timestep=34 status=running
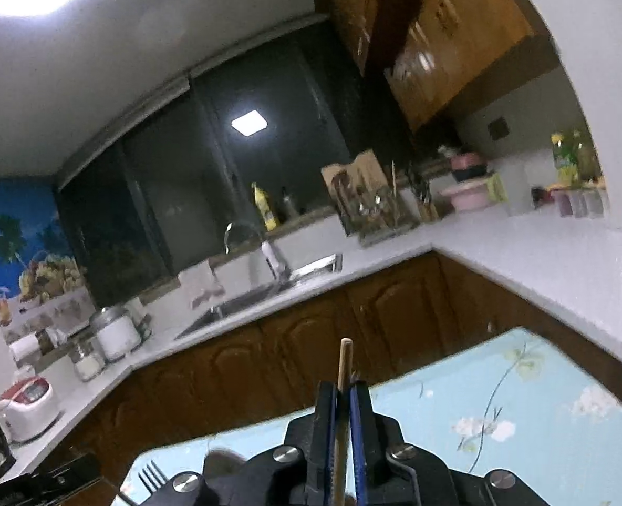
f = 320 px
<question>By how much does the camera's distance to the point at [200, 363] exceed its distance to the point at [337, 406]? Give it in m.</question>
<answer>Roughly 1.16m.</answer>
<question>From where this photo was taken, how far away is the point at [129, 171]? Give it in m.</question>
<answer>Looks like 1.96m.</answer>
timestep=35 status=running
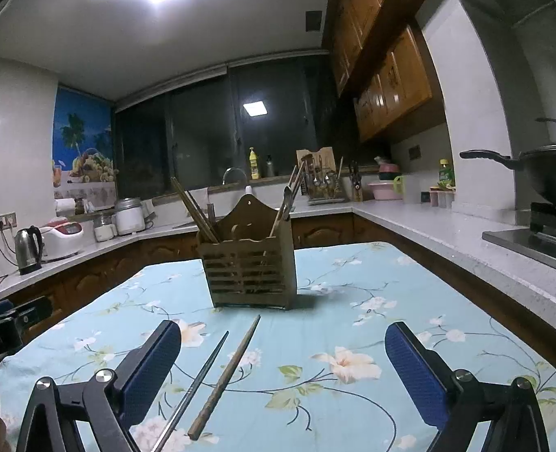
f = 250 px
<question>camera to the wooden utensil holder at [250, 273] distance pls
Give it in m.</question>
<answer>Estimated at 0.39m.</answer>
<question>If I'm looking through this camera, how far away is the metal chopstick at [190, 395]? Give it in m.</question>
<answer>About 0.20m from the camera.</answer>
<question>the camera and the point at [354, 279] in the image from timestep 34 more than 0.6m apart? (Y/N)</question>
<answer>Y</answer>
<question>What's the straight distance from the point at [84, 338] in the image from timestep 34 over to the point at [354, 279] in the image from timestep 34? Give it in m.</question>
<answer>Roughly 1.60m in a straight line.</answer>
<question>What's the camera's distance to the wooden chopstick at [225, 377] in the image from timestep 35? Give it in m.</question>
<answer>Approximately 0.23m.</answer>
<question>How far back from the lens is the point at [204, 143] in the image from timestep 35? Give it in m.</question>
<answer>2.19m from the camera.</answer>
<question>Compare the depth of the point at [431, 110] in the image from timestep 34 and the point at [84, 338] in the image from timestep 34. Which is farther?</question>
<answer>The point at [84, 338] in the image from timestep 34 is the more distant one.</answer>
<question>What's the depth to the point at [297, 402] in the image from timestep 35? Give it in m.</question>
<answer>About 0.18m.</answer>
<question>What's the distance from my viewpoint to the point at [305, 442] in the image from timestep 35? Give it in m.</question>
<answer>The camera is 0.14m from the point at [305, 442] in the image from timestep 35.</answer>
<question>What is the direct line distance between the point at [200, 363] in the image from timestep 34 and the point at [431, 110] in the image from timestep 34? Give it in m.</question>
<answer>The distance is about 1.47m.</answer>
